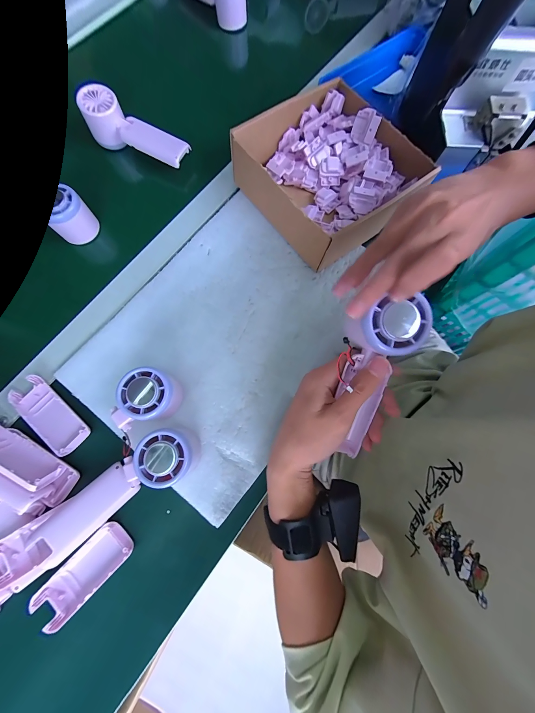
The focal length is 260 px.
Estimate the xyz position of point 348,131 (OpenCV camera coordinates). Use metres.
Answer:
(0.120, -0.333, 0.384)

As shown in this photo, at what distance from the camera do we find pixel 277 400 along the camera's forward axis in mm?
323

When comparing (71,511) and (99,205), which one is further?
(99,205)

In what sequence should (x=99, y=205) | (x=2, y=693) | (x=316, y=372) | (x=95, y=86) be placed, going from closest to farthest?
(x=316, y=372) < (x=2, y=693) < (x=95, y=86) < (x=99, y=205)

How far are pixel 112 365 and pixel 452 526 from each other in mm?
381

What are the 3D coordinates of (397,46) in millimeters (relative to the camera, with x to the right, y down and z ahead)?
(225, -539, 449)

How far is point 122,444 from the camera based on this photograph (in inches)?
12.07

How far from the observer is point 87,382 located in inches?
12.69

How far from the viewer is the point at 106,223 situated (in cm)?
55.1

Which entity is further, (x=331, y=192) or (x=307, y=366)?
(x=331, y=192)

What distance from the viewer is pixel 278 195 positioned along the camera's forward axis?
1.079ft

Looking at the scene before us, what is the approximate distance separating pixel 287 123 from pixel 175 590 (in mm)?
615

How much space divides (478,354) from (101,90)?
63.7 cm

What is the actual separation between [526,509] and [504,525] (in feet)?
0.06

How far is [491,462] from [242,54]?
0.82m

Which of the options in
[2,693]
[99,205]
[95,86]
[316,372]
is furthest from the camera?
[99,205]

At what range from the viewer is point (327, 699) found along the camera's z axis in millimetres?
199

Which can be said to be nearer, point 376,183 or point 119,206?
point 376,183

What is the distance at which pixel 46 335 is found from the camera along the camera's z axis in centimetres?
76.6

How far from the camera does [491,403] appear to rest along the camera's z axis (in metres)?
0.24

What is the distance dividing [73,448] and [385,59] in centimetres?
78.3

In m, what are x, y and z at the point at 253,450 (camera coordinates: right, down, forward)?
(-0.017, 0.112, 0.309)

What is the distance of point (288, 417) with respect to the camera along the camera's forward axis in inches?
8.99
